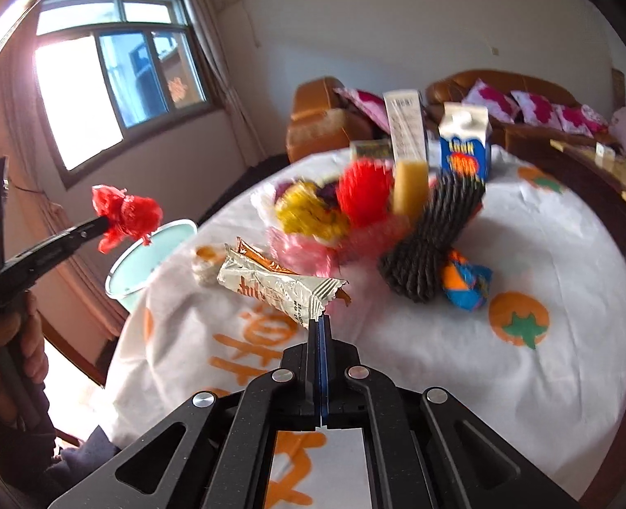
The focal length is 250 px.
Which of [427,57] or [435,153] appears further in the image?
[427,57]

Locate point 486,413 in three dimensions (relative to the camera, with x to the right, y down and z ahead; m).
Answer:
(0.097, 0.088, 0.096)

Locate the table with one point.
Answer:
(563, 382)

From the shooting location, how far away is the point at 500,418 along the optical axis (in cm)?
8.9

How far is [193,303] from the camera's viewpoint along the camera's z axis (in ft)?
0.753

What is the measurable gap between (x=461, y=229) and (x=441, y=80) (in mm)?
2683

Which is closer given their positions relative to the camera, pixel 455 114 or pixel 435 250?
pixel 435 250

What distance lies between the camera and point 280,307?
164mm

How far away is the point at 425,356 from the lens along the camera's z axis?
0.472 ft

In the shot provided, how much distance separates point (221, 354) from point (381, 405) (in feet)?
0.491

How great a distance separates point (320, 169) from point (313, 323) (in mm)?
386

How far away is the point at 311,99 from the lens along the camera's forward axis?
136.9cm

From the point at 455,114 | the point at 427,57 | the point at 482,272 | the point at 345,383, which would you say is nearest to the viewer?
the point at 345,383

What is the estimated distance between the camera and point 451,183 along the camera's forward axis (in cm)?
18.9

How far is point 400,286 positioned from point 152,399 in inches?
8.77

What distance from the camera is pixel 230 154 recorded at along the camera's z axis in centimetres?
232.1

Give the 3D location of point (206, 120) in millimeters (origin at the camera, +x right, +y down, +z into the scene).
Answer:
(-969, -1229, 1942)

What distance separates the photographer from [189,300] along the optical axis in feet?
0.762

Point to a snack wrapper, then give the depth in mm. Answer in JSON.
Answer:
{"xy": [276, 290], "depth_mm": 164}
